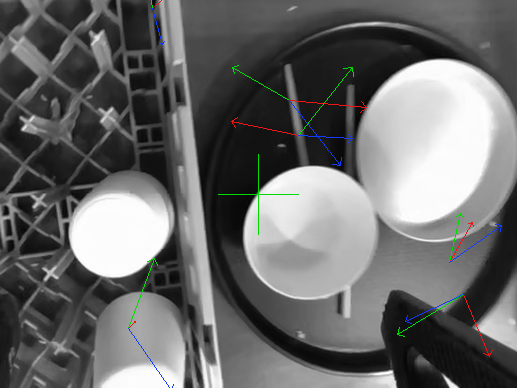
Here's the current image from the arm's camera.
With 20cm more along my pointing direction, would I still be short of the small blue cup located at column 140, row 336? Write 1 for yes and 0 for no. 0
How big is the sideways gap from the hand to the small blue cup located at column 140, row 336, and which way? left: 4.4cm
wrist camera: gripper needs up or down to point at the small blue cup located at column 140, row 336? down
